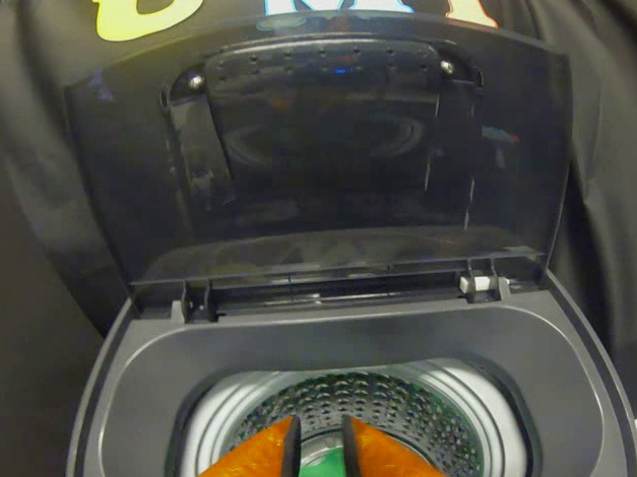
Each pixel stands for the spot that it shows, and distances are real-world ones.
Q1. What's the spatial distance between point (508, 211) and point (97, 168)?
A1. About 31 cm

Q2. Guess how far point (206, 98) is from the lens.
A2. About 19 cm

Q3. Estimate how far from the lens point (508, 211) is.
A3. About 22 cm

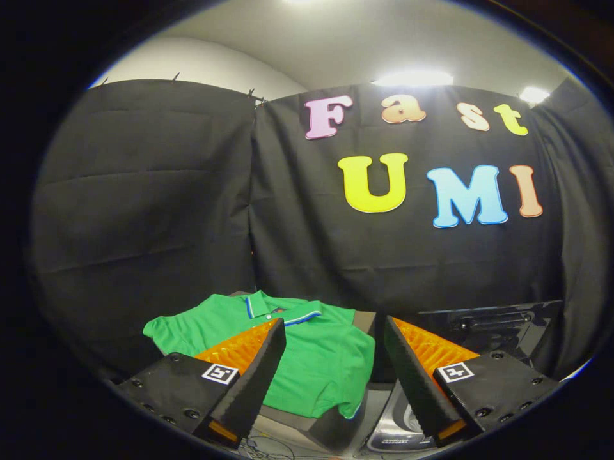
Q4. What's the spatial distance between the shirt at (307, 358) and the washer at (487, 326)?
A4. About 36 cm

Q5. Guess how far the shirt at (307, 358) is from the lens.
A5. About 25 cm

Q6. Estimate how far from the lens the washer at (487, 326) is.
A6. About 25 cm

